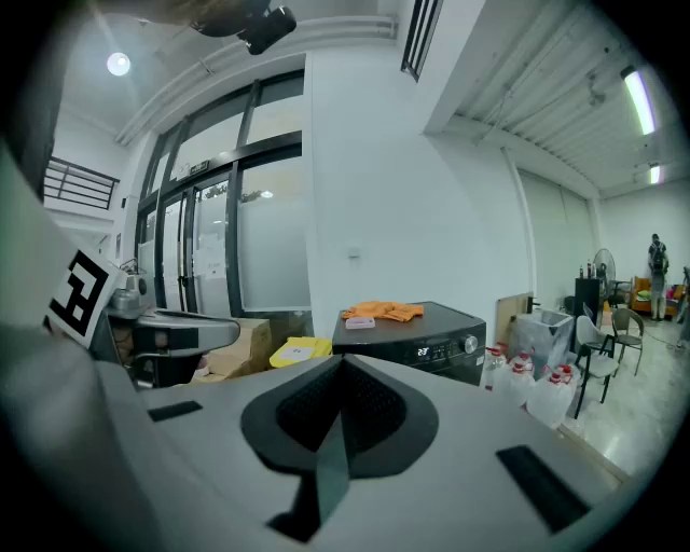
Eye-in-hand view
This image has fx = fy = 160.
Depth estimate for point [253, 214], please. 168 cm
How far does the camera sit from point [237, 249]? 168 cm
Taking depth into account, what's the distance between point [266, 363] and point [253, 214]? 160 cm
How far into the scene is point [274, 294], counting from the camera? 168 cm
